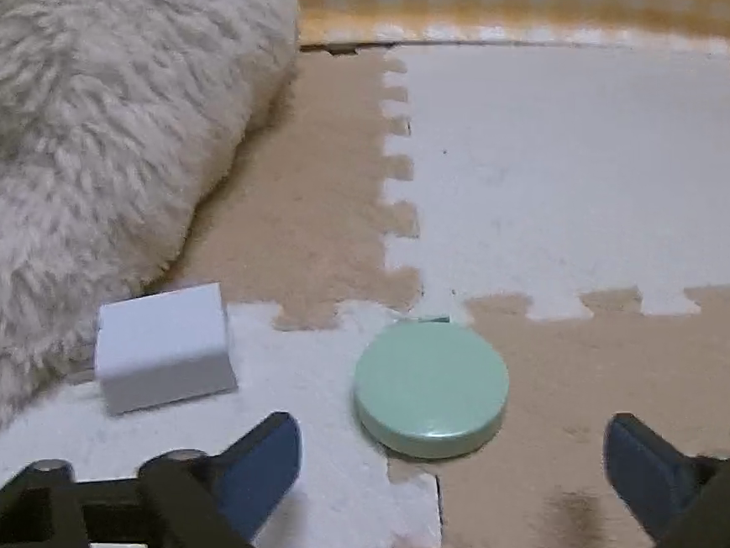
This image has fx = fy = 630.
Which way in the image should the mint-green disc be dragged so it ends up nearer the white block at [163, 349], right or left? left
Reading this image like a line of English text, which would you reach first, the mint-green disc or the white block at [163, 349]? the white block
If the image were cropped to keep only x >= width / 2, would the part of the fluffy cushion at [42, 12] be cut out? yes
